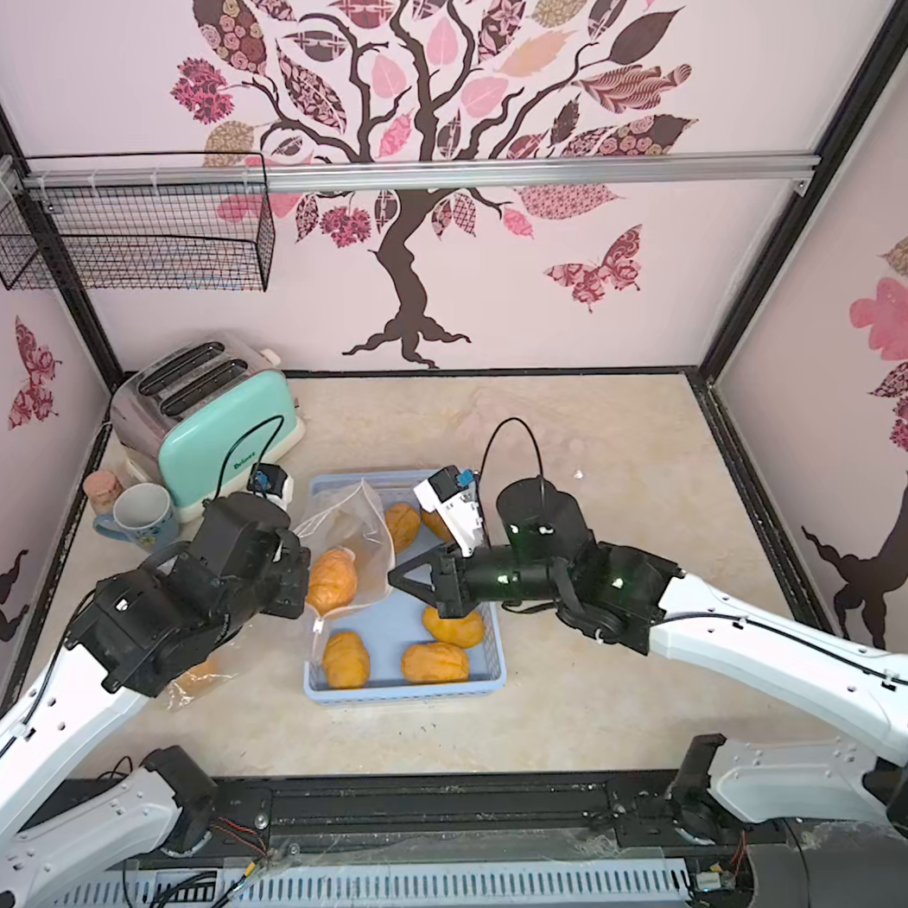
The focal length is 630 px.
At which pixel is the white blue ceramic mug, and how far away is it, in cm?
(142, 508), 94.4 cm
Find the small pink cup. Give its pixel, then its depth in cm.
(103, 486), 93.3 cm
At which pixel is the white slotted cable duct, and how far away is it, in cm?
(129, 886), 71.6 cm
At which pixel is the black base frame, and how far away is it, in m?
(755, 871), 0.720 m
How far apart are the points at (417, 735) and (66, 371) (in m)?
0.82
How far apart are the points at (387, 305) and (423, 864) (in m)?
0.86
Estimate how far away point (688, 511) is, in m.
1.04
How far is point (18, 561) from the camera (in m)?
0.96
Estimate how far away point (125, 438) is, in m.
0.98
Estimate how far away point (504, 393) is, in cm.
120.1
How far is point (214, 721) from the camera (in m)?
0.84
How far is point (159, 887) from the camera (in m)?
0.74
